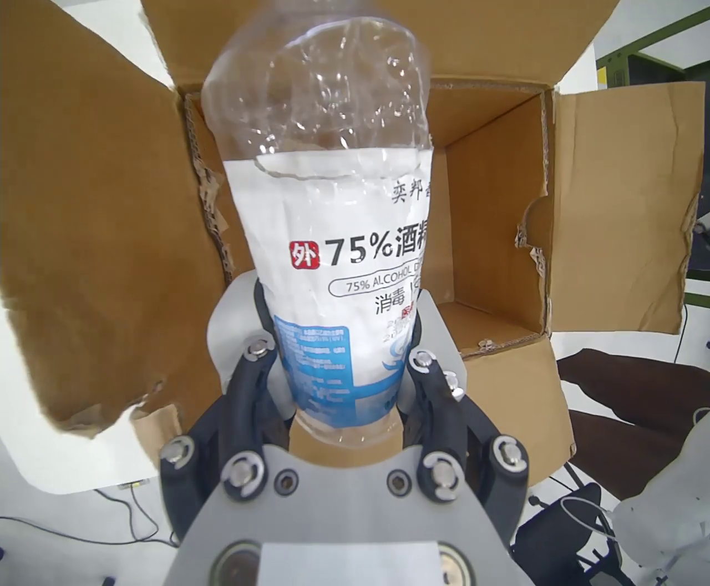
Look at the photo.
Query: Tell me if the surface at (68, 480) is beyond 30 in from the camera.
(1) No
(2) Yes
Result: (1) No
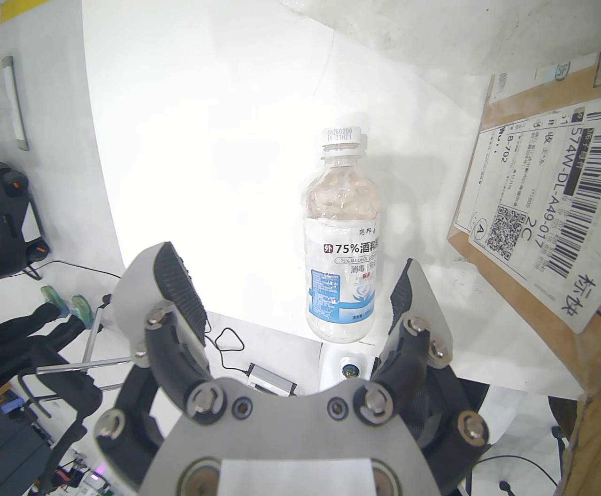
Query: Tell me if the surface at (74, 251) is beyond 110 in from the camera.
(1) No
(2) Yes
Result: (1) No
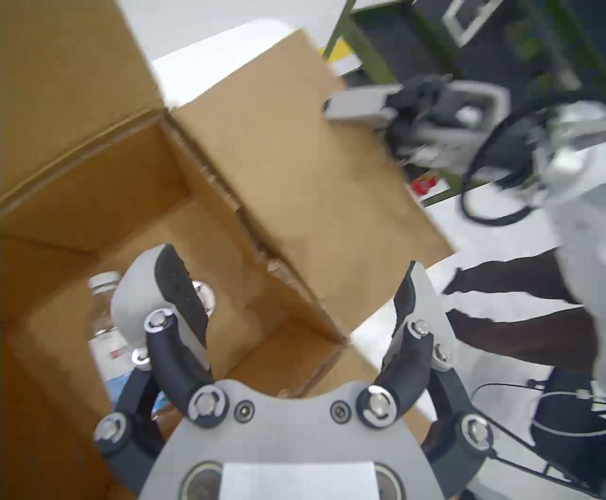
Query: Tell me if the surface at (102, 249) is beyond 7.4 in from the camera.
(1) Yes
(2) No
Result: (1) Yes
